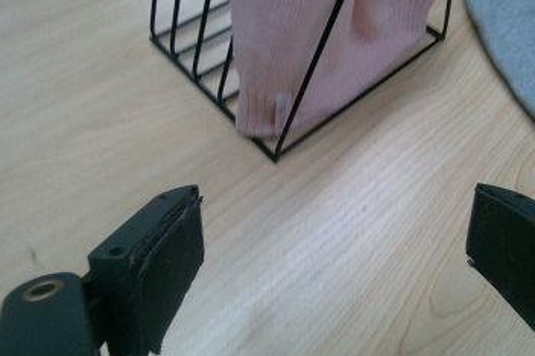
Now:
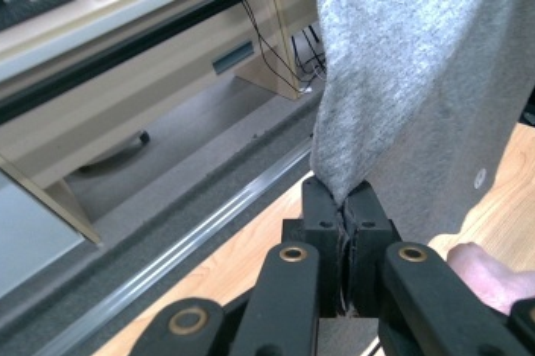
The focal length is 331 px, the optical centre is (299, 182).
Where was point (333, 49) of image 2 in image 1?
moved
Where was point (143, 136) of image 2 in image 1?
out of view
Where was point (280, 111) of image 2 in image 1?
out of view
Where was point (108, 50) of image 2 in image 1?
out of view
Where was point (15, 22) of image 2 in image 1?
out of view
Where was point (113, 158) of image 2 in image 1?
out of view
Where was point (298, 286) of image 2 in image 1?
on the gripper
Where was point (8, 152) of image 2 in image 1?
out of view
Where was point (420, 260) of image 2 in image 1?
on the gripper
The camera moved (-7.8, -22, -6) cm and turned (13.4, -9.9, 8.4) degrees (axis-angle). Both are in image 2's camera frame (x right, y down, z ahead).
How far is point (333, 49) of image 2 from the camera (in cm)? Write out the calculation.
Same point in image 1: it moved, so can't triangulate
Depth by eye ≈ 8.8 cm
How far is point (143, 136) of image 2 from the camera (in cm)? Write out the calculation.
Same point in image 1: out of view, so can't triangulate
Depth by eye ≈ 172.6 cm
